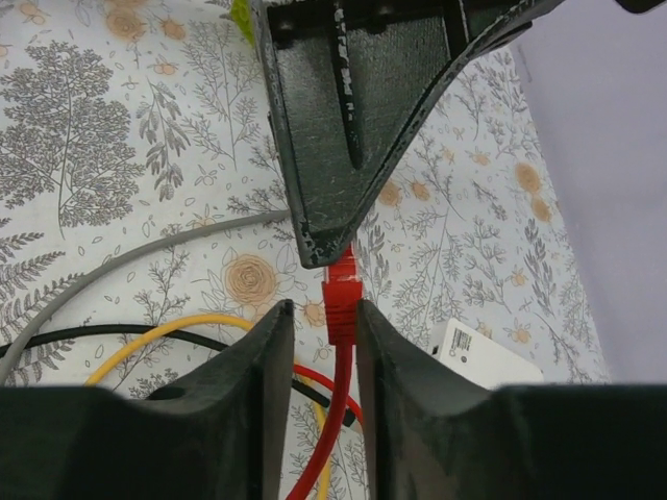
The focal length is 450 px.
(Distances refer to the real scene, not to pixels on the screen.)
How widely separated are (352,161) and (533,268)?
1.250ft

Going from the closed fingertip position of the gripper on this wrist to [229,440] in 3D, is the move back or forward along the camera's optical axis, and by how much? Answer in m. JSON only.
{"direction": "back", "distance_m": 0.091}

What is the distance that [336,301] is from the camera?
0.145 metres

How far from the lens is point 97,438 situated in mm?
32

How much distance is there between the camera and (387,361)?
0.092 metres

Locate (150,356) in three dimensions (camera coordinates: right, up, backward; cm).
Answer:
(-11.7, -6.8, -28.3)

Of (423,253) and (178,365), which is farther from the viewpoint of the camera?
(423,253)

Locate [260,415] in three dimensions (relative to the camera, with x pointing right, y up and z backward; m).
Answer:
(-0.013, -0.030, -0.081)

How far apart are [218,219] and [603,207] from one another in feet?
1.340

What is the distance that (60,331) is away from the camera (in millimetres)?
263

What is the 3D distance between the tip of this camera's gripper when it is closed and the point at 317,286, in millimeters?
204

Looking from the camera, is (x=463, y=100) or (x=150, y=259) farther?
(x=463, y=100)

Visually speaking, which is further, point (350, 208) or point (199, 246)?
point (199, 246)

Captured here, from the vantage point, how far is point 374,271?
38.1 cm

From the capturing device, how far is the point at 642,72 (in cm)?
46.3

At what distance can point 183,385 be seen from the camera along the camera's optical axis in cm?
8.0

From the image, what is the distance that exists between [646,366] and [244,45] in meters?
0.492

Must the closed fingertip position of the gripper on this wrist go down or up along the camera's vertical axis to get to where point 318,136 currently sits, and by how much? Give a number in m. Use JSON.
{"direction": "up", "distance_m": 0.055}

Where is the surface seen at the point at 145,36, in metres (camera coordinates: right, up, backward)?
(-0.158, 0.179, -0.374)

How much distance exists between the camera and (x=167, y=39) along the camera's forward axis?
1.257ft

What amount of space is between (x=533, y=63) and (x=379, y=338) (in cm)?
60.7

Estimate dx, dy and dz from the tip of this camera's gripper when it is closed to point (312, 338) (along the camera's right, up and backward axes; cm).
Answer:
(-1.3, -4.5, -18.6)

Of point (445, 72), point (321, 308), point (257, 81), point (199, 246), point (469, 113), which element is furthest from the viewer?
point (469, 113)

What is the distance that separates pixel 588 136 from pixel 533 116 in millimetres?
86

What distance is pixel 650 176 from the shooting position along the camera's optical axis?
0.448 m

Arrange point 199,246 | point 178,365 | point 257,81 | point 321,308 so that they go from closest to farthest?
point 178,365
point 199,246
point 321,308
point 257,81
